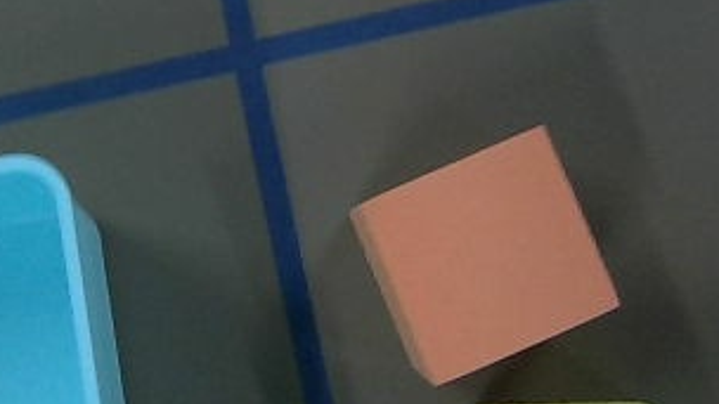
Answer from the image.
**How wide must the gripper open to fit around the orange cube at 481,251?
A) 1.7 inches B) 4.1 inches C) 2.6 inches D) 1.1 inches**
C

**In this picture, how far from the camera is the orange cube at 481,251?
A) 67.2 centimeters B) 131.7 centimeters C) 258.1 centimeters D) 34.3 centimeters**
D

